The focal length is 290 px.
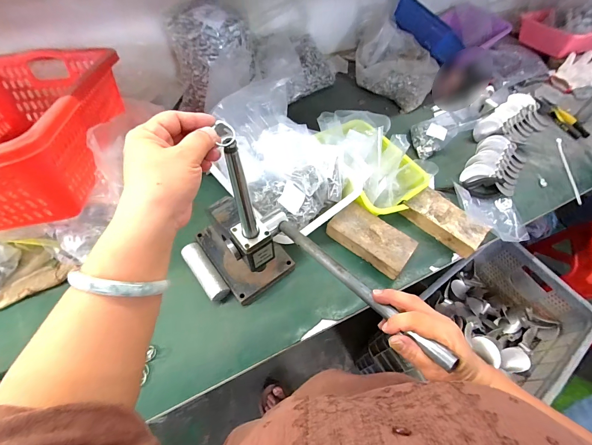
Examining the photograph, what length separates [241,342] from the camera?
0.546 metres

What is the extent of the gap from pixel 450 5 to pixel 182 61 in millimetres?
1004

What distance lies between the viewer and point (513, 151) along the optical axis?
744mm

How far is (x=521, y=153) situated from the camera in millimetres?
775

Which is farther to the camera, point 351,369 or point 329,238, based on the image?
point 351,369

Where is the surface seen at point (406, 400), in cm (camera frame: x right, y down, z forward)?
(9.3, 14.7, 23.7)

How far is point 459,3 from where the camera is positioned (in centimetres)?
103.3

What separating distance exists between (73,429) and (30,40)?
896 millimetres

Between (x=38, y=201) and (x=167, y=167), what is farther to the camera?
(x=38, y=201)

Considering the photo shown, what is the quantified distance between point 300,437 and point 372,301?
7.57 inches

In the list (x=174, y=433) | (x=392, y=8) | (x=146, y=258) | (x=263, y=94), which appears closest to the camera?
(x=146, y=258)

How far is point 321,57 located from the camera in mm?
899

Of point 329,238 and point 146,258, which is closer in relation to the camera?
point 146,258

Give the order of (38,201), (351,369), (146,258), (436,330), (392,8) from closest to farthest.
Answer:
(146,258)
(436,330)
(38,201)
(392,8)
(351,369)

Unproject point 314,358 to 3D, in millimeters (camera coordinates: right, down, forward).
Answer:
(84, 571, 1223)

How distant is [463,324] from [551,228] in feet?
3.581

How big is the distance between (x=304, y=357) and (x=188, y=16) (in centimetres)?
121.2

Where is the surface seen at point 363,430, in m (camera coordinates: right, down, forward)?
(0.046, 0.139, 0.193)

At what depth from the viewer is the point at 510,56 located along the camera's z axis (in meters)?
0.947

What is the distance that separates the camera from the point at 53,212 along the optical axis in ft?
1.559

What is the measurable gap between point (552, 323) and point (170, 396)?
1.050 meters

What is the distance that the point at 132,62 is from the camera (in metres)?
0.812

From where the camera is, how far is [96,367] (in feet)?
0.709
